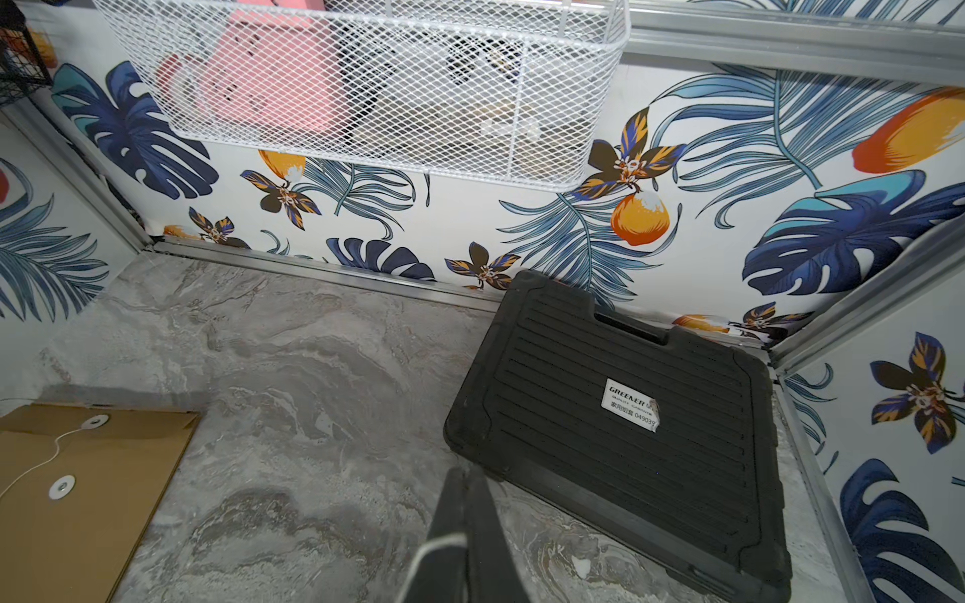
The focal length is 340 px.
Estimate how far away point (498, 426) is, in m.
0.404
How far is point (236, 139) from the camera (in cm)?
31.0
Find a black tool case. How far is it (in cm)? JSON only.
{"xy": [678, 486], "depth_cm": 37.5}
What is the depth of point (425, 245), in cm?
58.3
